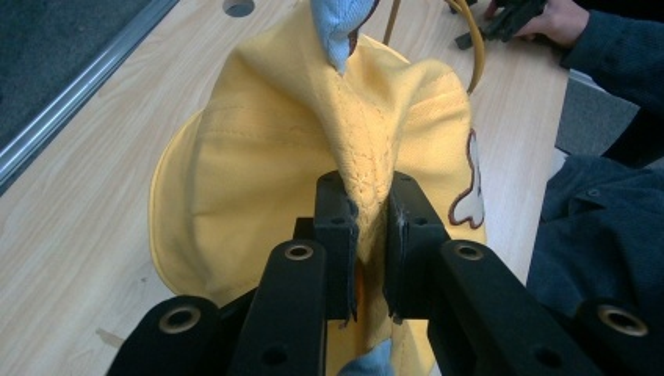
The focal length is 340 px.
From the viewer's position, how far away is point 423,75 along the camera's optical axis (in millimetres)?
124

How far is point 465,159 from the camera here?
14.0cm

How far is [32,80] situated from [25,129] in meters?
0.20

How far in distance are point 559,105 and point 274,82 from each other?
0.53 metres

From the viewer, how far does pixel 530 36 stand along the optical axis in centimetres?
52.1

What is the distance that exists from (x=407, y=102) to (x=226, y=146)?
0.252 feet

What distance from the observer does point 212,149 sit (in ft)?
0.48

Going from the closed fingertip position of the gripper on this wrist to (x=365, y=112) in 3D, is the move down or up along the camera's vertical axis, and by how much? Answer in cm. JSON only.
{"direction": "up", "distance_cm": 2.8}

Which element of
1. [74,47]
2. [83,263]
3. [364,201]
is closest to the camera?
[364,201]

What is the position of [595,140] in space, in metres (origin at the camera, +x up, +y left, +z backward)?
(0.171, -0.960, -1.215)

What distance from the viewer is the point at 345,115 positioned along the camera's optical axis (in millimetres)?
94

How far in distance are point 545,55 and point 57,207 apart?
2.367 ft

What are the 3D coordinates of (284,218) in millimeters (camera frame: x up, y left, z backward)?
(-13, 19, -139)

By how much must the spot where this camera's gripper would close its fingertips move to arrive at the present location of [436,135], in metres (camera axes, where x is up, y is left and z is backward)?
(0.027, -0.032, -0.023)

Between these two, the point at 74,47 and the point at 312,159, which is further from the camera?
the point at 74,47

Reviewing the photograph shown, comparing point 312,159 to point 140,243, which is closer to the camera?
point 312,159

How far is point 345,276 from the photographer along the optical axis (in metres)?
0.08

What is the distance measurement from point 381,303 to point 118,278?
37.7 centimetres

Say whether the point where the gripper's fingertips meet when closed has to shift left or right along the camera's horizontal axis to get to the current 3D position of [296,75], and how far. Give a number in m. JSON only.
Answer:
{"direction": "left", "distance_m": 0.021}

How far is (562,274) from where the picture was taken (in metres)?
0.44

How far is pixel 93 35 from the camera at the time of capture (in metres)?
1.26

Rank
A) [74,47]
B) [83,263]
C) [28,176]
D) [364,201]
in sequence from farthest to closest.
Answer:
1. [74,47]
2. [28,176]
3. [83,263]
4. [364,201]

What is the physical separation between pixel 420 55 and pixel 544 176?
24.7 centimetres

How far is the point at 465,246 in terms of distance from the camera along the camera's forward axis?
0.07 meters

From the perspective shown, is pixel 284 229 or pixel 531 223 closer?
pixel 284 229

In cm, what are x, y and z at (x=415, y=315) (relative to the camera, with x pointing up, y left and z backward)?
(-3.2, -2.1, -8.3)

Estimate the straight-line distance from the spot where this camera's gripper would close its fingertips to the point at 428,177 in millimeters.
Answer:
38
